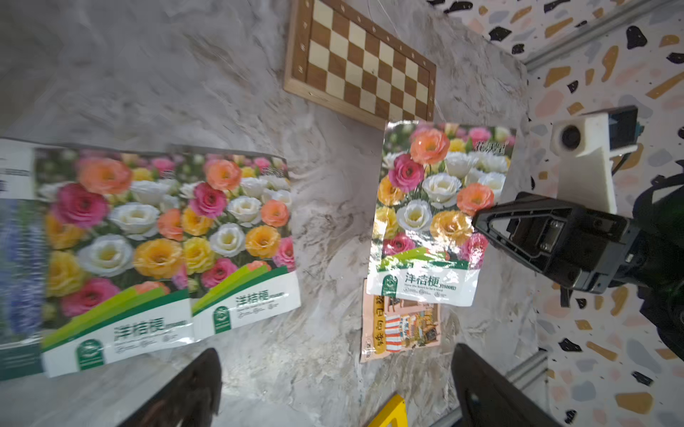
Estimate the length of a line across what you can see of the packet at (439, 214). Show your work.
Actual size ≈ 16.5 cm
Opposite edges: (429, 302), (451, 123)
Size in pixels = √((451 - 429)² + (302 - 123)²) = 180 px
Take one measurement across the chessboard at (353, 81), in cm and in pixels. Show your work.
Actual size ≈ 12.5 cm
Opposite edges: (341, 113), (377, 25)
Size in pixels = √((377 - 341)² + (113 - 25)²) = 95 px
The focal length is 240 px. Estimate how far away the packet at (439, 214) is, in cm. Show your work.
Depth = focal length · actual size / size in pixels = 240 · 16.5 / 180 = 22.0 cm
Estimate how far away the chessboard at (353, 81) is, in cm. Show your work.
Depth = focal length · actual size / size in pixels = 240 · 12.5 / 95 = 31.6 cm
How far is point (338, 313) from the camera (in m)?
0.326
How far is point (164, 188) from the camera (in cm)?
22.7
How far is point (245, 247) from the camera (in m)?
0.262
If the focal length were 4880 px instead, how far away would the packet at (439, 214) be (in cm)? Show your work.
Depth = focal length · actual size / size in pixels = 4880 · 16.5 / 180 = 447.3 cm
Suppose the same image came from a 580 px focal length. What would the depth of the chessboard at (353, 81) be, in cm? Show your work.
Depth = focal length · actual size / size in pixels = 580 · 12.5 / 95 = 76.3 cm
